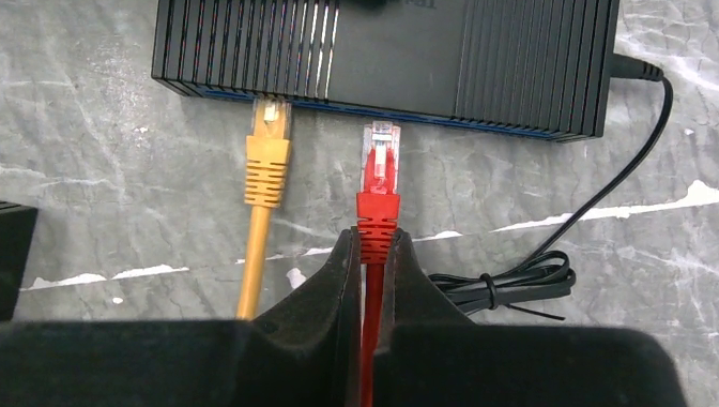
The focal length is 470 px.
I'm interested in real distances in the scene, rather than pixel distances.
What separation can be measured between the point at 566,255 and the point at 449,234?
43mm

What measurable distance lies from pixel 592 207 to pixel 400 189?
2.97 inches

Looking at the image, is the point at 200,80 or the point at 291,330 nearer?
the point at 291,330

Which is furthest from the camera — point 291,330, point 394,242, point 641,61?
point 641,61

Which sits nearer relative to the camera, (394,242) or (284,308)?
(284,308)

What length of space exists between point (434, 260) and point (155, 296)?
0.099 m

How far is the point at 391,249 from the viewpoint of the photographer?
0.417 feet

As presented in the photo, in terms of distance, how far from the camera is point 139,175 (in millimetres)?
164

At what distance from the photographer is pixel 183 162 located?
0.164 meters

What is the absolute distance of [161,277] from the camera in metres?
0.167

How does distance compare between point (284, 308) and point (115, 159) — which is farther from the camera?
point (115, 159)

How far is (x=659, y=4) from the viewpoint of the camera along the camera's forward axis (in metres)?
0.167

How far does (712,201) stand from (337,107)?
155mm

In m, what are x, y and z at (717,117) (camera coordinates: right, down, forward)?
(0.144, -0.034, 0.172)

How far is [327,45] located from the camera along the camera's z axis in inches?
5.42

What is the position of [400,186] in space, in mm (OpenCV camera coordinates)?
(15, -6, 169)

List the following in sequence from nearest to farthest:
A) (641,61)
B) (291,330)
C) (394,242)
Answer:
(291,330) < (394,242) < (641,61)

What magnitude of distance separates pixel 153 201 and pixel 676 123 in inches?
7.81

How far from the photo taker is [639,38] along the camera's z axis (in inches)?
6.62

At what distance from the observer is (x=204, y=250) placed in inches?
6.59

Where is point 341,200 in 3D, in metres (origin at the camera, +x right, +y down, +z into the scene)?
(-0.006, -0.001, 0.168)

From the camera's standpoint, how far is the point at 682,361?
18.1 cm

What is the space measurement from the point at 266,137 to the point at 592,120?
0.341 feet
